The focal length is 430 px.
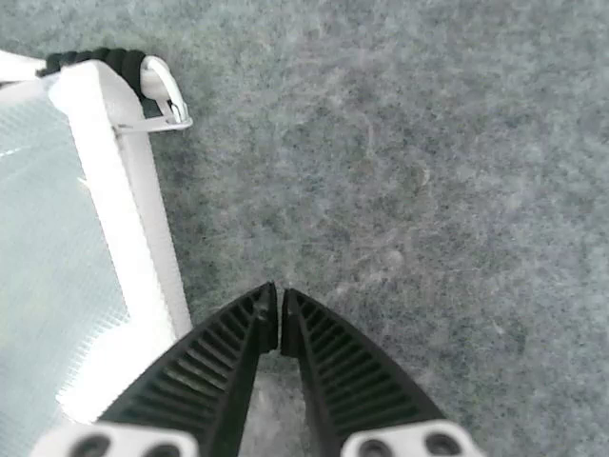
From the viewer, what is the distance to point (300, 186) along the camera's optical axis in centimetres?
13.9

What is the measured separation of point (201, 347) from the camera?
10.1cm

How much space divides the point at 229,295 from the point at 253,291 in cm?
1.8

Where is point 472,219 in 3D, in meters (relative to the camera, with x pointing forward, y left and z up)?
(0.133, -0.050, 0.003)

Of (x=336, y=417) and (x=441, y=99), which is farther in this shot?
(x=441, y=99)

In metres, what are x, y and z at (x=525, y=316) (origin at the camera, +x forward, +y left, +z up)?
(0.129, -0.064, -0.026)

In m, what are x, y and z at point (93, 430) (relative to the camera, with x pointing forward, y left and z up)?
(0.072, 0.037, -0.034)

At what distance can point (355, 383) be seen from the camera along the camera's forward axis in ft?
0.30

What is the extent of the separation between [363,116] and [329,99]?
0.01 metres

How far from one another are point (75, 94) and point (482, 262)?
122mm

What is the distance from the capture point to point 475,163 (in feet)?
0.44

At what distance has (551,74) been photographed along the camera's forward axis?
135 millimetres

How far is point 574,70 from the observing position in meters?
0.14

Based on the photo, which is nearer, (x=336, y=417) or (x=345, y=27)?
(x=336, y=417)

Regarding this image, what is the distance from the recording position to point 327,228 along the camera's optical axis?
13.7 centimetres

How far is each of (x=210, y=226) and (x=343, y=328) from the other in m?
0.06

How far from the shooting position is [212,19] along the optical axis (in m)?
0.15

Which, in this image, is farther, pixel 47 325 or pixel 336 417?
pixel 47 325

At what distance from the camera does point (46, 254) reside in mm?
136

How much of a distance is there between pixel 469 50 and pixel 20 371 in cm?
17.5

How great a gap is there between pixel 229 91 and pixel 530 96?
0.10 metres
